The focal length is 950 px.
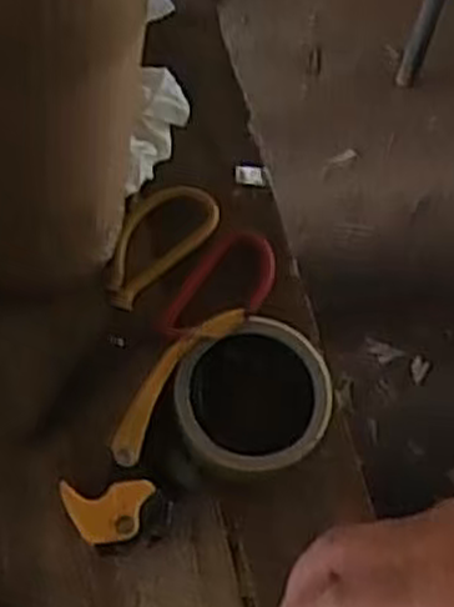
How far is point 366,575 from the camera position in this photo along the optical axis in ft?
1.423

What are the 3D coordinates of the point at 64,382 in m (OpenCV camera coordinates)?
(-0.105, 0.051, 0.607)

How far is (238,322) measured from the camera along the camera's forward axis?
56.8 centimetres

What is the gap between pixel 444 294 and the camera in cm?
135.6

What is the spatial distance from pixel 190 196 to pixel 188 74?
0.085 m

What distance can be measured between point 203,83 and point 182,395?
229 mm

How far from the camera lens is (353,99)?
1393 mm

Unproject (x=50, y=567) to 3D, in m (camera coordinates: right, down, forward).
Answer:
(-0.104, 0.155, 0.555)

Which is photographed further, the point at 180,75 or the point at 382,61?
the point at 382,61

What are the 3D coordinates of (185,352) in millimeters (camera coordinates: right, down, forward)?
(-25, 29, 558)

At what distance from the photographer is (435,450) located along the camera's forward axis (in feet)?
4.143

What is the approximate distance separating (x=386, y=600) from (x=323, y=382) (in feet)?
0.513

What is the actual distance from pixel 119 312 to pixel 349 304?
0.771 meters

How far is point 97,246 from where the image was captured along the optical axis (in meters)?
0.622

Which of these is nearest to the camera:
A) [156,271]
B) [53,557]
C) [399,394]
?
[53,557]

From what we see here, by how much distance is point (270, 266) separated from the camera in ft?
2.066

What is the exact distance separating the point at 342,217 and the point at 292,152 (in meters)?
0.124

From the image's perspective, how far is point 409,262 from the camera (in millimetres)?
1357

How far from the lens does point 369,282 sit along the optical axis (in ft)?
4.436

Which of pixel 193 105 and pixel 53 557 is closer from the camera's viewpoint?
pixel 53 557

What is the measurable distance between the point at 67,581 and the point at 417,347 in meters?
0.863

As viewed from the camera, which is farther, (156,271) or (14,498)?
(156,271)

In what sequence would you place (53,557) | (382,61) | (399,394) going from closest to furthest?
1. (53,557)
2. (399,394)
3. (382,61)
